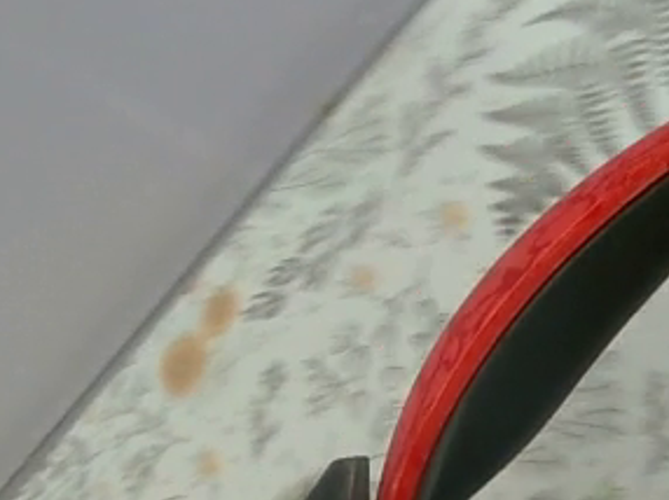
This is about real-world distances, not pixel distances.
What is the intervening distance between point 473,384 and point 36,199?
1.500ft

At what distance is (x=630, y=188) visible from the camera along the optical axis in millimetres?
106

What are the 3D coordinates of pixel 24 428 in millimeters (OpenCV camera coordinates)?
(-213, 124, 637)

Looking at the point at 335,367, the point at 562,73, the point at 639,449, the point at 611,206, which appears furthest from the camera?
the point at 335,367

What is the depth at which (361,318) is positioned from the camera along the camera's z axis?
46.6 centimetres

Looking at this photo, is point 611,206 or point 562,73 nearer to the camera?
point 611,206

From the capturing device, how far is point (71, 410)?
62.4 cm

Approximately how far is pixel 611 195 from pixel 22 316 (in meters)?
0.518

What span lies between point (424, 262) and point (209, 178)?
0.548 ft

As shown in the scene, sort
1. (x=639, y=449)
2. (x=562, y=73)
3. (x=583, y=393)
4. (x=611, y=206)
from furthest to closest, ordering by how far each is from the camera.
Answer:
1. (x=562, y=73)
2. (x=583, y=393)
3. (x=639, y=449)
4. (x=611, y=206)

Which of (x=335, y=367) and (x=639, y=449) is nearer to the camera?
(x=639, y=449)

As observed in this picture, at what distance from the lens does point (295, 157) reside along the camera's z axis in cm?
55.8

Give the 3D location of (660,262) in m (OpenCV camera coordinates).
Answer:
(0.040, 0.002, 0.111)

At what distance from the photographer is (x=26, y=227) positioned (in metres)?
0.534

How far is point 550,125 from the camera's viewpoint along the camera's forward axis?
427mm

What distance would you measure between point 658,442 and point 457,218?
5.94 inches

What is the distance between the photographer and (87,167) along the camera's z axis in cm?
52.3

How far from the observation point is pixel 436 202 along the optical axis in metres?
0.457

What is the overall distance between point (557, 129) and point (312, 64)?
0.546 feet

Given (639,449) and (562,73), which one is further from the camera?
(562,73)

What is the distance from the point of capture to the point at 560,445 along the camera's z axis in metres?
0.372

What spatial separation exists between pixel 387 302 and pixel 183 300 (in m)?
0.158

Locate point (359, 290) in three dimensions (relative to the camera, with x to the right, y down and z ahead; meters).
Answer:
(0.013, 0.022, 0.473)
